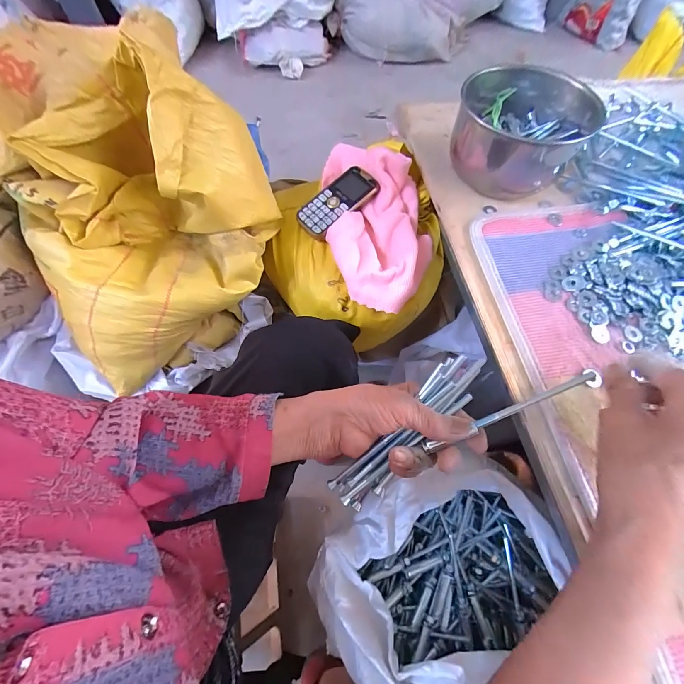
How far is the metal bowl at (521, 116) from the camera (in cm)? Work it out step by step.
Edge pixels: (454, 123), (604, 123)
Actual size parallel to the image plane ≈ 19.6 cm
Apparent size = 604 − 454 = 150 px
Focal length ≈ 320 px
Depth = focal length × actual size / apparent size = 320 × 19.6 / 150 = 41.8 cm
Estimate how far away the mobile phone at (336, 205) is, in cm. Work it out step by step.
Edge pixels: (304, 229), (369, 174)
Actual size parallel to the image plane ≈ 12.7 cm
Apparent size = √((369 − 304)² + (229 − 174)²) = 85 px
Depth = focal length × actual size / apparent size = 320 × 12.7 / 85 = 47.8 cm
